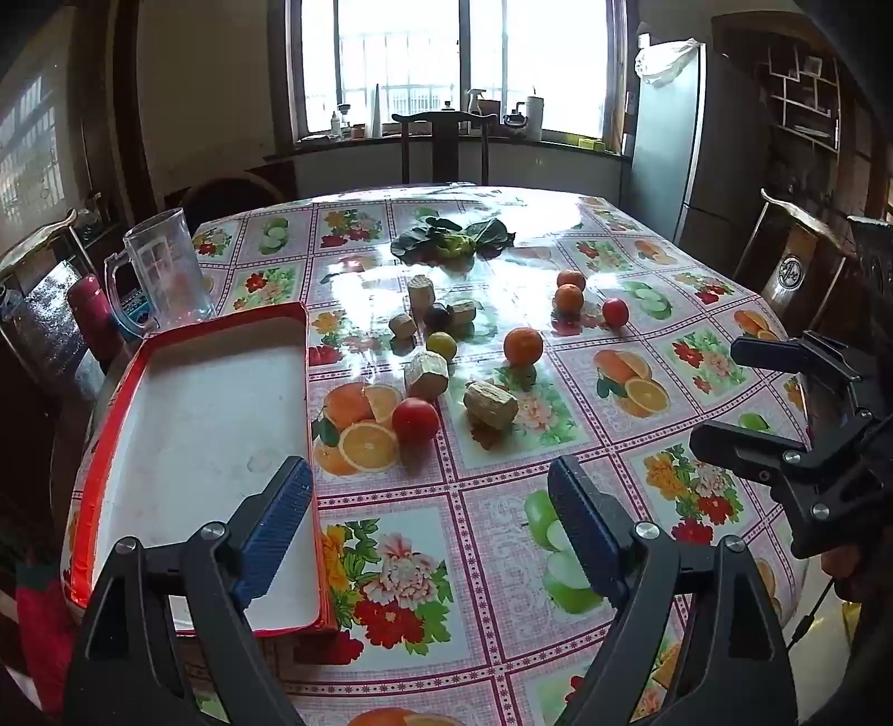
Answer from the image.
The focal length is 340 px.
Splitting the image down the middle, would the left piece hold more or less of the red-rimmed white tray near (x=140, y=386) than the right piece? more
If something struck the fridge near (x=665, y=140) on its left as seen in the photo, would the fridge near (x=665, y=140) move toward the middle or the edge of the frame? the edge
